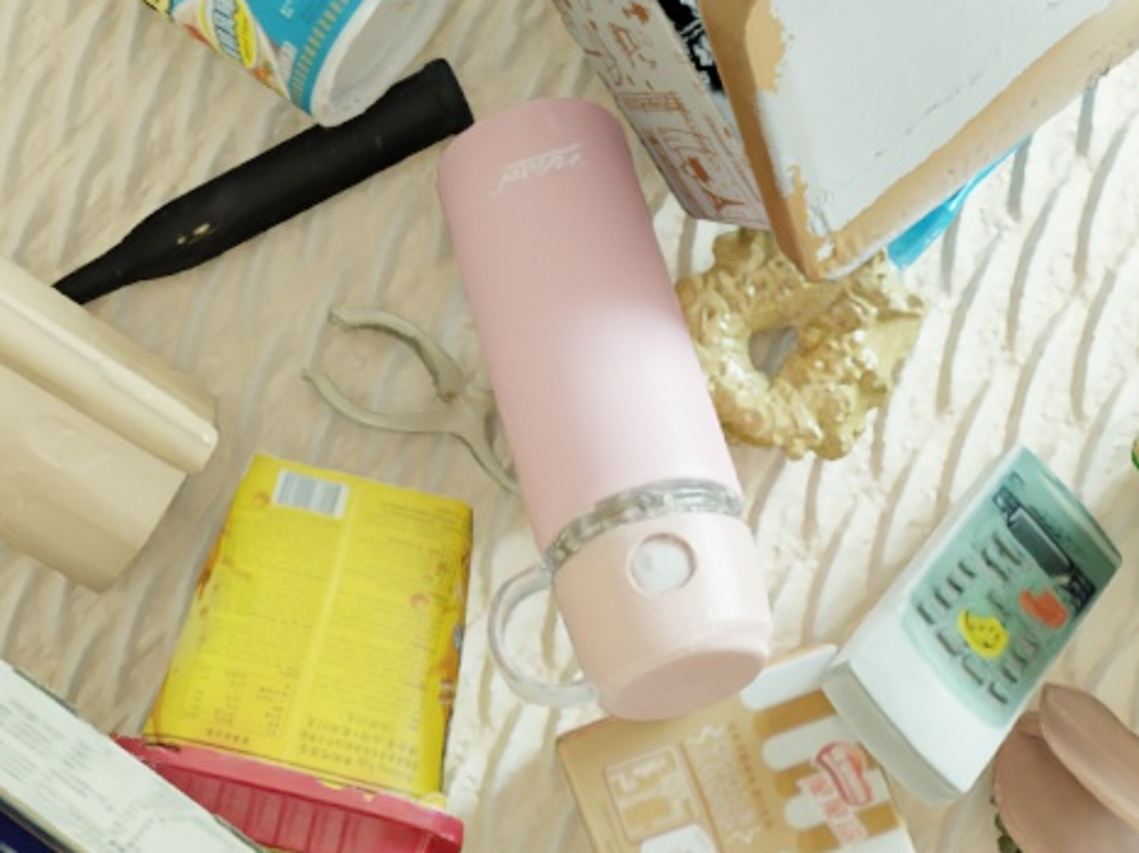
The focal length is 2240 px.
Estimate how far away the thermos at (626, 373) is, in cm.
70.9
